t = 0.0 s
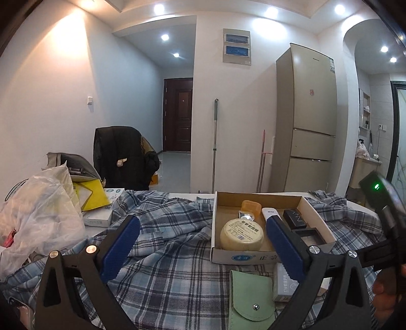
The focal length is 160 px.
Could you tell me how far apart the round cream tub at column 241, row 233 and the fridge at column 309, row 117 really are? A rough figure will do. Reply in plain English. Roughly 134 cm.
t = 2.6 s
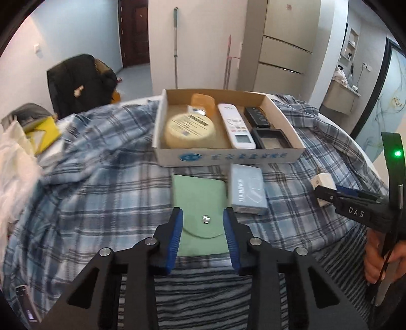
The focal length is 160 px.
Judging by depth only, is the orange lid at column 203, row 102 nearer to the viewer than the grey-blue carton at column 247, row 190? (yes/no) No.
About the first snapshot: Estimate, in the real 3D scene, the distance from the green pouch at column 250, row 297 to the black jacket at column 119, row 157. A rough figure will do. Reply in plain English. About 144 cm.
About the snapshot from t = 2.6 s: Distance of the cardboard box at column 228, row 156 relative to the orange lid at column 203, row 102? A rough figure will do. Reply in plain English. It comes to 11 cm.
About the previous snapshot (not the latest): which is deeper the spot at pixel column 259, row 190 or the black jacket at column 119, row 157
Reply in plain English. Looks like the spot at pixel column 259, row 190.
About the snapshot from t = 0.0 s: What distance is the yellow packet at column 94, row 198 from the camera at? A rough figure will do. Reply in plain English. Approximately 32 cm.
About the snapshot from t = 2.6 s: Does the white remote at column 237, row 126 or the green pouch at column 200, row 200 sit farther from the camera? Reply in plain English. The white remote lies farther out.
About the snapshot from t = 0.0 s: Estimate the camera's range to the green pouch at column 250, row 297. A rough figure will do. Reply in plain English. Looks like 14 cm.
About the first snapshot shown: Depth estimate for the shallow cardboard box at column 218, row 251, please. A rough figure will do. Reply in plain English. About 21 cm from the camera.
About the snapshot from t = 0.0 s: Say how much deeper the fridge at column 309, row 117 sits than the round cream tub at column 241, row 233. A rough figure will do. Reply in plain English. 84 cm more distance.
